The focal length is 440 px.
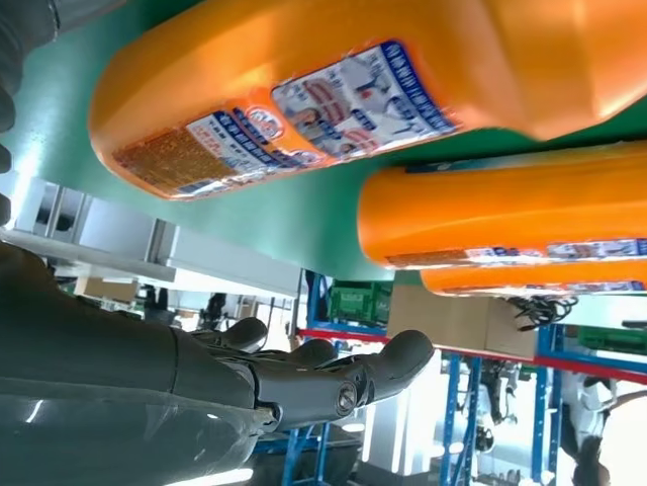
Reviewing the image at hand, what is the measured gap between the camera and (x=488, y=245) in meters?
0.27

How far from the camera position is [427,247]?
0.29m

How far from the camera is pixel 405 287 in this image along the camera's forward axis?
844mm

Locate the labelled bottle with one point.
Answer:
[370, 91]

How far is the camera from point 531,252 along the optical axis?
26.6 centimetres

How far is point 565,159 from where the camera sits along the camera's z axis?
23.9 centimetres
